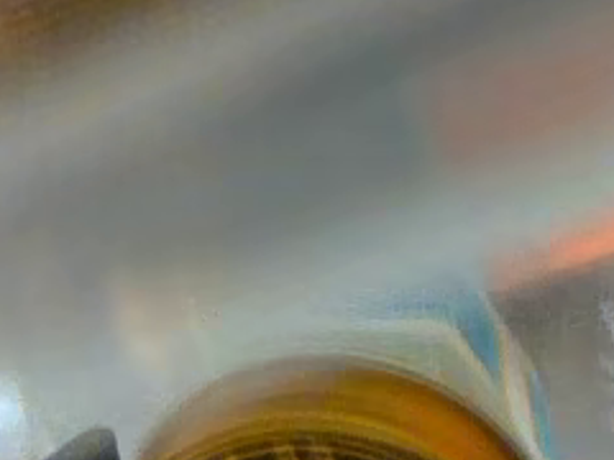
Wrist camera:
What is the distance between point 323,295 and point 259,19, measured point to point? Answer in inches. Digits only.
1.6
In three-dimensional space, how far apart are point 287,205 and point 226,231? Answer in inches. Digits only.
0.4
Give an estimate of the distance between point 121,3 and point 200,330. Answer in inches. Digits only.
1.9
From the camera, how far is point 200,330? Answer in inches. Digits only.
5.1
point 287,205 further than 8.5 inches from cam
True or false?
False
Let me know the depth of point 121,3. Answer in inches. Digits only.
4.6
